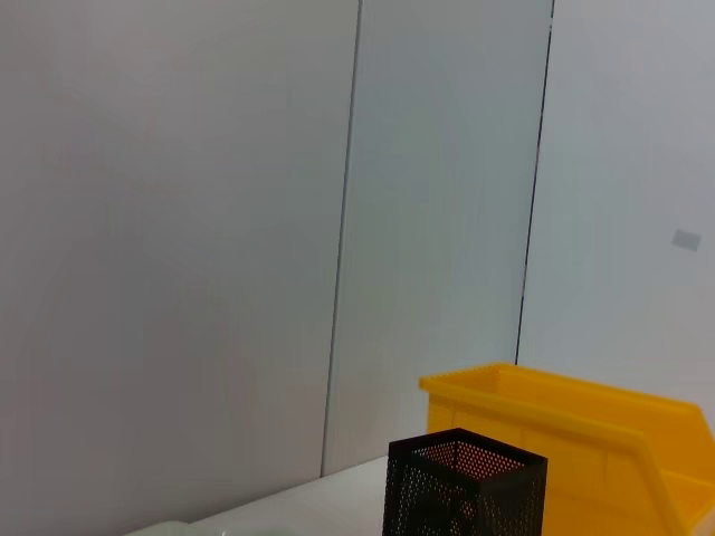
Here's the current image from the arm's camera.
Give the 3D distance separating the yellow trash can at (x=581, y=437) and the black pen holder at (x=464, y=487). Use meters.
About 0.145 m.

quick q: the black pen holder at (x=464, y=487) under 0.2 m from the cam?
Nope.

From the camera's point of view, which is nearer: point (x=391, y=182) or point (x=266, y=127)?
Point (x=266, y=127).

Nearer to camera: point (x=458, y=105), or point (x=155, y=18)?
Point (x=155, y=18).

Point (x=207, y=317) vs point (x=630, y=174), which is nearer the lens?
Point (x=207, y=317).

What's the distance between point (x=155, y=18) and point (x=458, y=105)? Use meters.
About 0.396 m.

